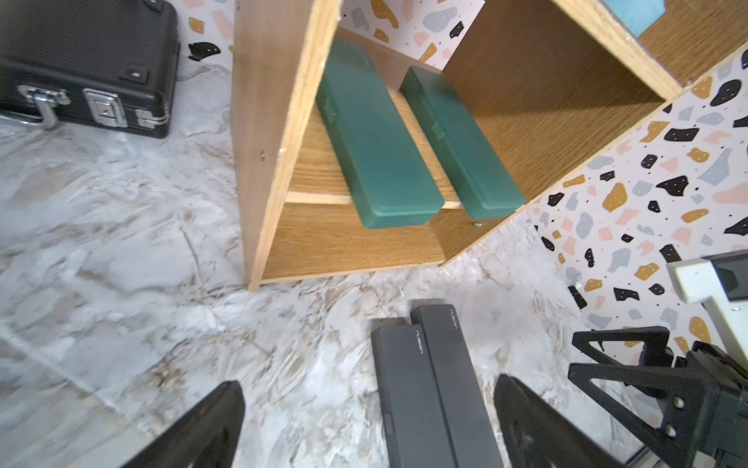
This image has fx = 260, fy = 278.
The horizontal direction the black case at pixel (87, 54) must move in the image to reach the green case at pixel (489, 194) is right.
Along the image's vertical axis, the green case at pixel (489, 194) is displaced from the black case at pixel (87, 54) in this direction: down.
